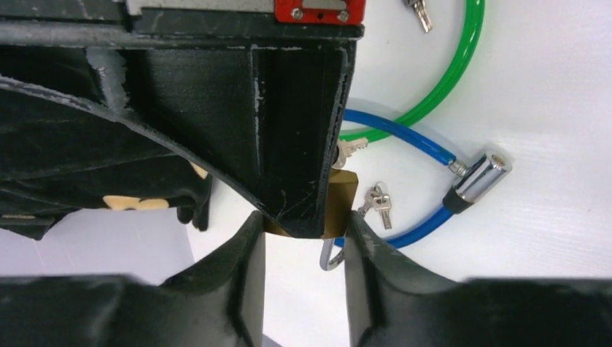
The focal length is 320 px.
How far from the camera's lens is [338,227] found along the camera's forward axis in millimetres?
136

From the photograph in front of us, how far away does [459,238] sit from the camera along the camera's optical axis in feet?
0.97

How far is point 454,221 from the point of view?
0.29 m

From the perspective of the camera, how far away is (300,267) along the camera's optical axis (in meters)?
0.47

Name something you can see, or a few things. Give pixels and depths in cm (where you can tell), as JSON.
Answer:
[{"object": "green cable", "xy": [465, 64]}, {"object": "key", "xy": [353, 148]}, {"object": "small brass padlock", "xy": [342, 199], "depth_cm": 13.0}]

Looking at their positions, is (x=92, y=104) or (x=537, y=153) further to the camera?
(x=537, y=153)

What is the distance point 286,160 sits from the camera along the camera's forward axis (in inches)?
4.11

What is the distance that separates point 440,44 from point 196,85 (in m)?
0.23

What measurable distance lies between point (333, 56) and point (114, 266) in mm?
683

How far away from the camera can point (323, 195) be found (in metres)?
0.12

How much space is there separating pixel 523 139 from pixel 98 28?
0.27 metres

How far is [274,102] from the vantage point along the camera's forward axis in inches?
3.58

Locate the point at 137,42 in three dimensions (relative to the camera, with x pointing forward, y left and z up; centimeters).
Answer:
(6.8, 3.6, 2.8)

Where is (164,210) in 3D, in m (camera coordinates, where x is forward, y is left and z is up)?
(0.664, 0.297, -0.077)

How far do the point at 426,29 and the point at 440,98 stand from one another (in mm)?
56

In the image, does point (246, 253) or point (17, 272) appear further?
point (17, 272)

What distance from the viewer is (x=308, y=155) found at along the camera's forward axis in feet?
0.34

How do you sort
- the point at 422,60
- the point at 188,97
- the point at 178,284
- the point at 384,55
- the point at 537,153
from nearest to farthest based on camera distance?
the point at 178,284 < the point at 188,97 < the point at 537,153 < the point at 422,60 < the point at 384,55
